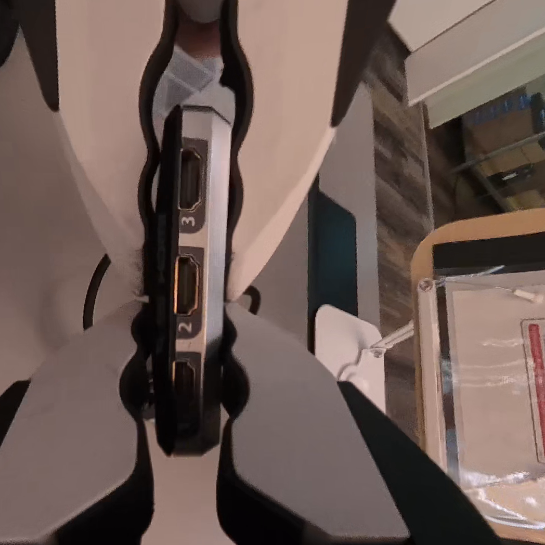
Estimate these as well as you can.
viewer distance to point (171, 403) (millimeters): 101
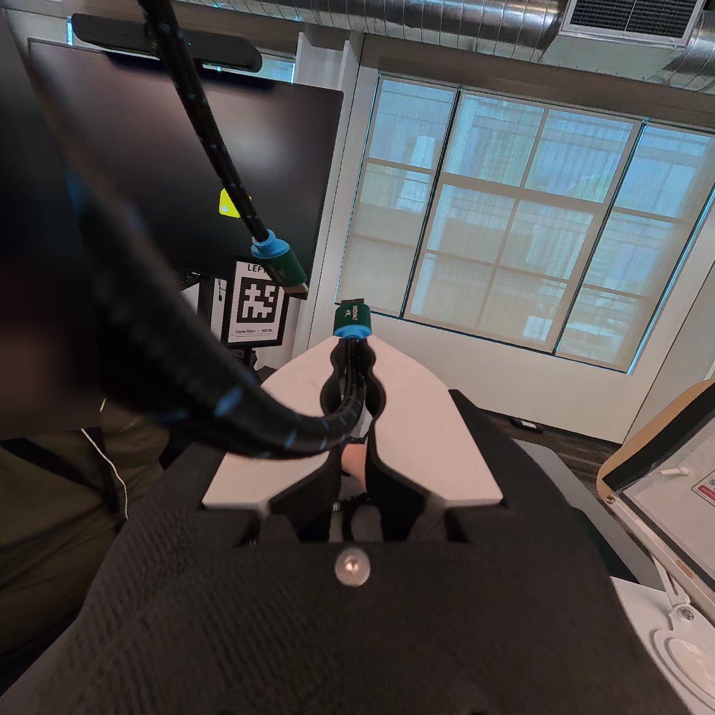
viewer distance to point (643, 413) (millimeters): 2877
